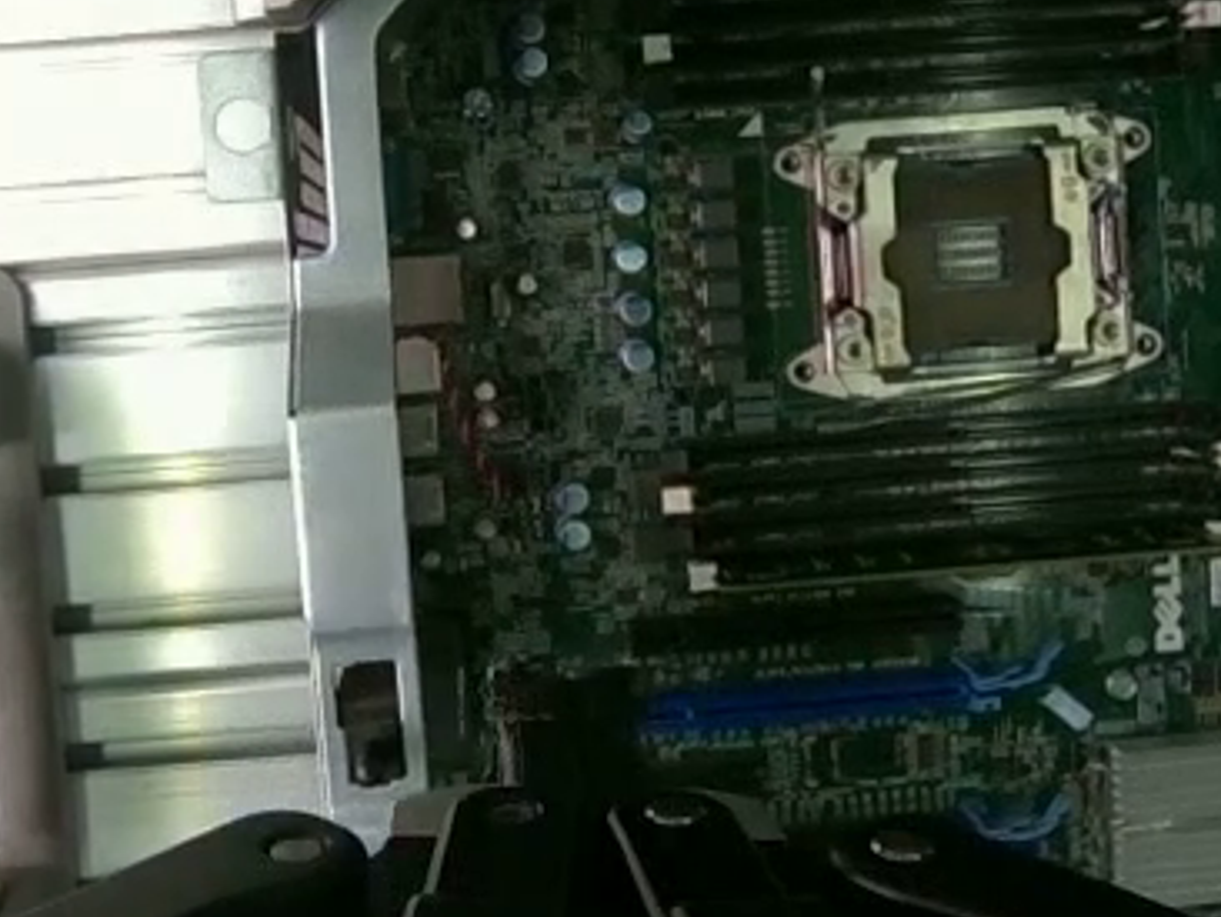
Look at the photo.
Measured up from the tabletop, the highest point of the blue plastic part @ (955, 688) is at 0.022 metres.
